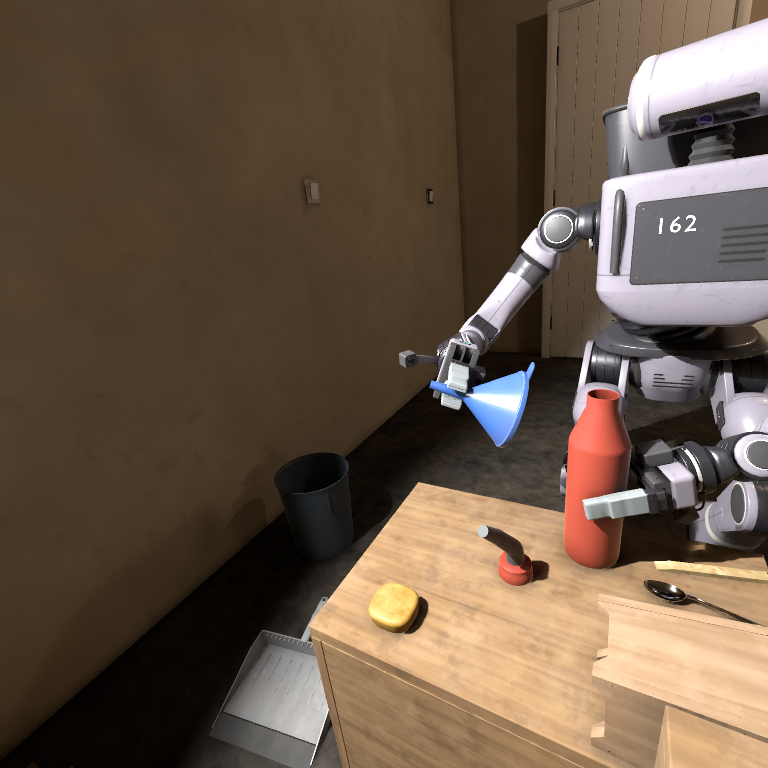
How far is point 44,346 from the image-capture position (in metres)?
0.887

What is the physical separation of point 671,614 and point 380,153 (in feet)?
6.929

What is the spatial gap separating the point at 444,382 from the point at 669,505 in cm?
34.0

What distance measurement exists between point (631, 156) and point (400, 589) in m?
0.991

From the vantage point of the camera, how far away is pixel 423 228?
2.478m

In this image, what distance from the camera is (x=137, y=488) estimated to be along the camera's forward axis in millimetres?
1085

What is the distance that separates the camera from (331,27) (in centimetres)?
161.9

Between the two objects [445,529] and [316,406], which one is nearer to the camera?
[445,529]

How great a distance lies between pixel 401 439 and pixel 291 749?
4.311 feet

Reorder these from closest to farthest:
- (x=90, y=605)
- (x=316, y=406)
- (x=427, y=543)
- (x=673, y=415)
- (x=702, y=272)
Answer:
(x=427, y=543)
(x=702, y=272)
(x=90, y=605)
(x=316, y=406)
(x=673, y=415)

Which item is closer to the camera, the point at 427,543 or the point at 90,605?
the point at 427,543

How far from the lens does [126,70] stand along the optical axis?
3.240ft

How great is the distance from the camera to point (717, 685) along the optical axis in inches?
13.40

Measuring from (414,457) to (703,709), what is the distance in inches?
60.26

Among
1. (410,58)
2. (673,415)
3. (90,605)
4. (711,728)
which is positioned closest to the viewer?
(711,728)

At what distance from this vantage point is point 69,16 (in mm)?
882

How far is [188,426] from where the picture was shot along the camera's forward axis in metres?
1.202

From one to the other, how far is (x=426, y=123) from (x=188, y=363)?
6.828ft

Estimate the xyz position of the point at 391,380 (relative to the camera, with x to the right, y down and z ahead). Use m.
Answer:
(0.042, -0.019, 2.268)

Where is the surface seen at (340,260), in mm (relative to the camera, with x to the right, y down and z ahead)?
(-189, -538, 1782)

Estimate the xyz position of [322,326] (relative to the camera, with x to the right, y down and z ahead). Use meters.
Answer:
(-0.257, -0.240, 1.708)

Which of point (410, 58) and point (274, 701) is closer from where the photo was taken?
point (274, 701)

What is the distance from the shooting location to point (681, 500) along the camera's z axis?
521 millimetres
